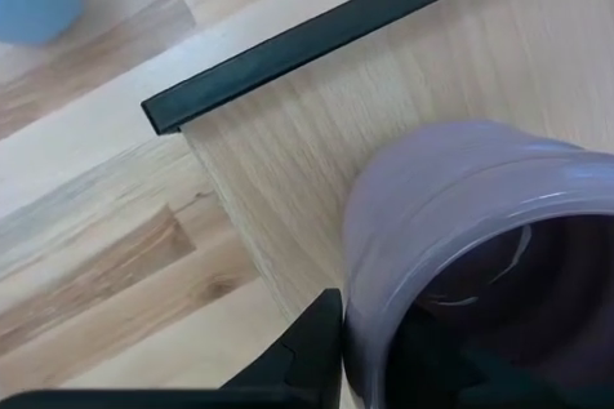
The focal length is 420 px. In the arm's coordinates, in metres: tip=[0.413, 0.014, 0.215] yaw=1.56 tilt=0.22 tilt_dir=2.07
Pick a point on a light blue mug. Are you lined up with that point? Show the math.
Light blue mug: at (22, 21)
Going straight down, the gripper lands at: (310, 240)
Offset right in the image ≈ -0.137 m
Offset up in the image ≈ 0.104 m
Image right, in the arm's axes = (cos(yaw), sin(yaw)) = (cos(1.56), sin(1.56)) = (0.011, 1.000)
Image up, in the arm's axes = (-sin(yaw), cos(yaw)) = (-1.000, 0.011)
Move = offset right × image right + offset up × image up = -0.137 × (0.011, 1.000) + 0.104 × (-1.000, 0.011) = (-0.106, -0.136) m
Goal = tip + move = (0.413, 0.014) + (-0.106, -0.136) = (0.307, -0.122) m
Length of the move = √((-0.106)² + (-0.136)²) = 0.172 m
Lined up (within 0.02 m)? 0.172 ≥ 0.02, so no
